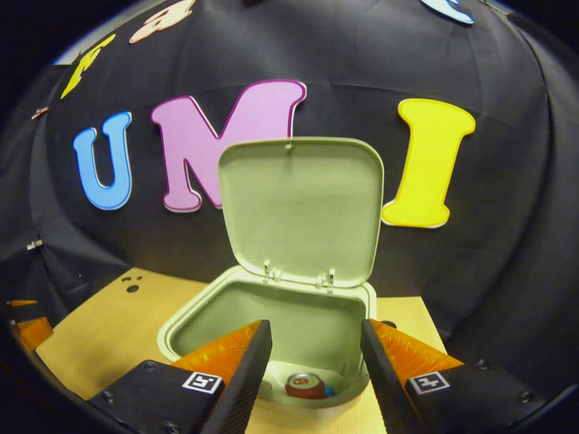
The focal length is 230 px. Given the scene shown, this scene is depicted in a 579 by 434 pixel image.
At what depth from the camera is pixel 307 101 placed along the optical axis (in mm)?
354

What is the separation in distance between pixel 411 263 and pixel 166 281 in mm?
812

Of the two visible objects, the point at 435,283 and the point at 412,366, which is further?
the point at 435,283

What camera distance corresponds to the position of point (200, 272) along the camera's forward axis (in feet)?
2.101

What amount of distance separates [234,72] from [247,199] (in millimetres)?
313

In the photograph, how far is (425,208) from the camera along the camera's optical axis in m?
0.399

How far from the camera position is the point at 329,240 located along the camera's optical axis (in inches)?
10.12

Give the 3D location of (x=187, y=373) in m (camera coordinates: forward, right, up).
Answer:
(0.064, -0.045, -0.071)

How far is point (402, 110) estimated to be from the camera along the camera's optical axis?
32.0 centimetres

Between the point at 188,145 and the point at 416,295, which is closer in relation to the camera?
the point at 188,145

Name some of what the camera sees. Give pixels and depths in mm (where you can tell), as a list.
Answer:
- bin (180,320): 206 mm
- pop can (305,385)

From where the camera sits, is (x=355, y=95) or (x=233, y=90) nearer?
(x=355, y=95)

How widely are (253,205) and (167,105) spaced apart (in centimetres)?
37.6

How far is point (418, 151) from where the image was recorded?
347mm

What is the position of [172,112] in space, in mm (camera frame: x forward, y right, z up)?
(396, -263, 259)

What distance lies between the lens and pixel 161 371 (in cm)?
6.0

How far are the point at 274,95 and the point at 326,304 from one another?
405 millimetres

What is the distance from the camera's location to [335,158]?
0.704ft
